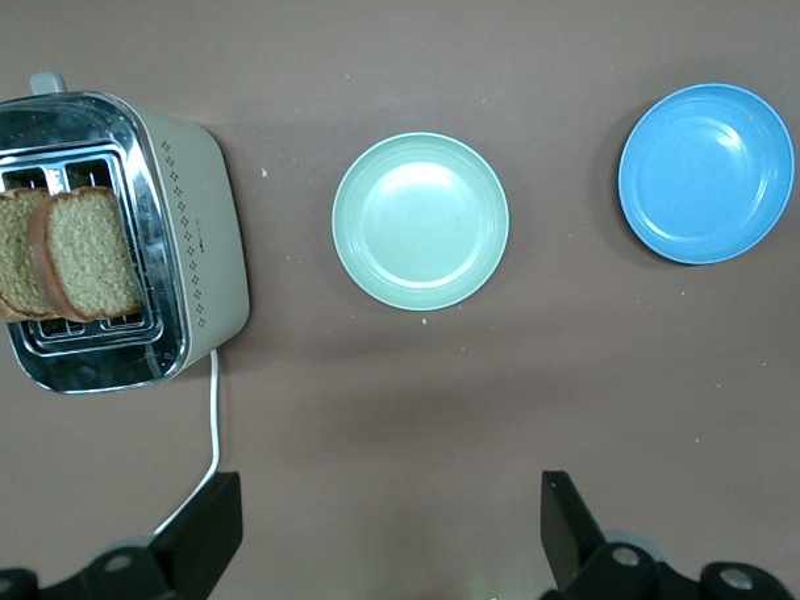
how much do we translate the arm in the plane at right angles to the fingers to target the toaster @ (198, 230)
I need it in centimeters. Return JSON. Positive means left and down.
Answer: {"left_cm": 20.3, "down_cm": -9.0}
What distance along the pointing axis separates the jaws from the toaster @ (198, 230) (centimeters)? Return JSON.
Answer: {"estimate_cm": 32.0}
